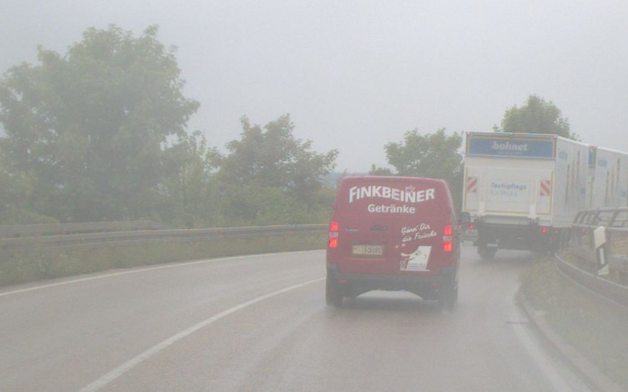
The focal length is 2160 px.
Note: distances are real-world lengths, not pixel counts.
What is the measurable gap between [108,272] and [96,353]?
18.6 metres

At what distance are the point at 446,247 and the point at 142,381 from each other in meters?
11.7

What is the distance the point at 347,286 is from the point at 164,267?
52.7 ft

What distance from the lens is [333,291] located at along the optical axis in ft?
98.6

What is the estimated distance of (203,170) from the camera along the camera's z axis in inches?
2290

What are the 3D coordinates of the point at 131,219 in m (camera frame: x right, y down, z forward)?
(-4.83, 0.63, 57.40)

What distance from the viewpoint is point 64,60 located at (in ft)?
186

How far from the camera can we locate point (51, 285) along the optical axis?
36.1m

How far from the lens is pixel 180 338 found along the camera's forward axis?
2454 cm

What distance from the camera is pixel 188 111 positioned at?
57.7 m

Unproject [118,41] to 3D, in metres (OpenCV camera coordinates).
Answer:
(-5.28, -4.17, 58.66)

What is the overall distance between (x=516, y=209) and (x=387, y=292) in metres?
29.0

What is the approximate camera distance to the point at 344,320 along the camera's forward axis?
1172 inches

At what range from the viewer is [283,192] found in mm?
74085

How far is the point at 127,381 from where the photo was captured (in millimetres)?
18594

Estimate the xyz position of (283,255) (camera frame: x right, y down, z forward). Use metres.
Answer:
(-0.82, 1.59, 57.95)
